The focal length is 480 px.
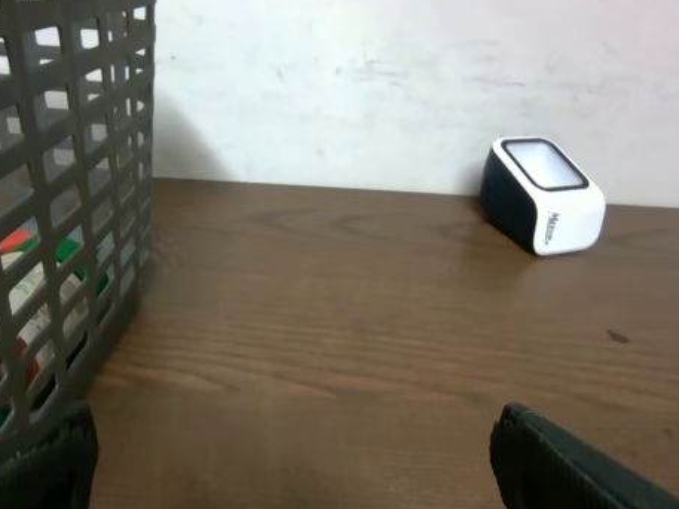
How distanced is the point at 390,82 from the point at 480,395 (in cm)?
37.4

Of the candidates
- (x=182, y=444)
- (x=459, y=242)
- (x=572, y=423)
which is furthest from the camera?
(x=459, y=242)

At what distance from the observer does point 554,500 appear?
0.256 feet

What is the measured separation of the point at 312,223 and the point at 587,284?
27.6 centimetres

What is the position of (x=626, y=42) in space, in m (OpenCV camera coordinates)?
(0.313, -0.233, 0.560)

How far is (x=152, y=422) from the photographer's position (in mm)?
286

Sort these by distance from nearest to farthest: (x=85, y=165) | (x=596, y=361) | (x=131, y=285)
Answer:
1. (x=85, y=165)
2. (x=131, y=285)
3. (x=596, y=361)

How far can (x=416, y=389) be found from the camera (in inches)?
13.24

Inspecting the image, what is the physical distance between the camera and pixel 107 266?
303 mm

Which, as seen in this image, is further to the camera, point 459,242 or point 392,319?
point 459,242

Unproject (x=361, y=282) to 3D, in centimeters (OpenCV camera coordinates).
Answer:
(1.9, 2.6, 44.3)

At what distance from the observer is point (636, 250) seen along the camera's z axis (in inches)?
21.69

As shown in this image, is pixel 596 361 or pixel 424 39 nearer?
pixel 596 361

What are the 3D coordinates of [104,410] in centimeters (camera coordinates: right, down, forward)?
(-14.8, 9.8, 28.9)

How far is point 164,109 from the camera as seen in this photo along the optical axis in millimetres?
563

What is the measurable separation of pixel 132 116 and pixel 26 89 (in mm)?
127

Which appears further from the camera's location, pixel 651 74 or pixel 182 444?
pixel 651 74

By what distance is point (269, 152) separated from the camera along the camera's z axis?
60.0 cm

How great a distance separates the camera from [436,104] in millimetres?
583

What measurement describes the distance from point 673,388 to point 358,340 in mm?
226

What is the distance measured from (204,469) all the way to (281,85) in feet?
1.425

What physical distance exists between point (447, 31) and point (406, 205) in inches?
7.72

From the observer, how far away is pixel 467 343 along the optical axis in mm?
385
